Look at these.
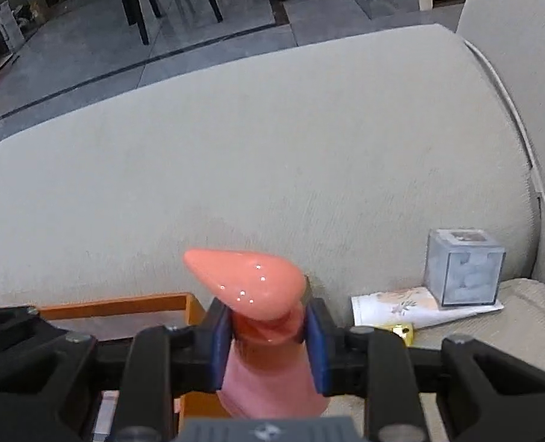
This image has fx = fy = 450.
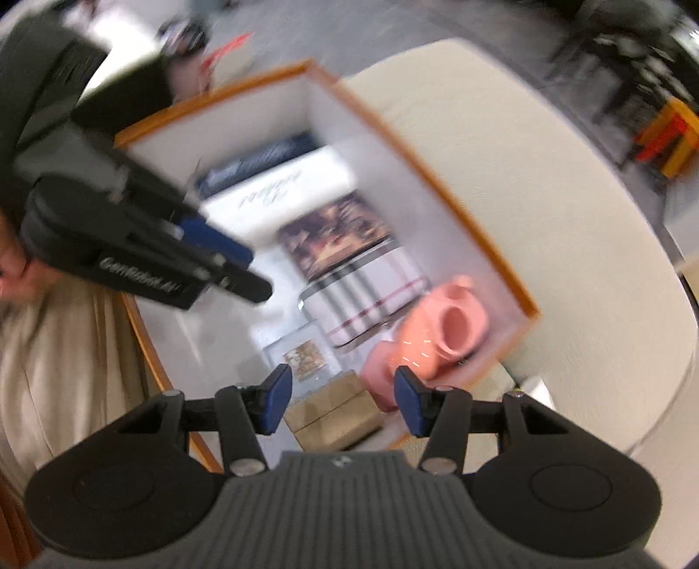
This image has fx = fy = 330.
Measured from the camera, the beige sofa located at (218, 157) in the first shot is 37.7 cm away.
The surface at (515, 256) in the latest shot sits 27.2 cm from the camera.
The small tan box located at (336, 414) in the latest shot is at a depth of 21.4 cm.
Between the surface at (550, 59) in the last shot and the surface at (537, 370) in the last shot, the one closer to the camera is the surface at (537, 370) in the last shot.
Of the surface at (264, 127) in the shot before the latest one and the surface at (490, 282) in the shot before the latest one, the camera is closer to the surface at (490, 282) in the shot before the latest one.
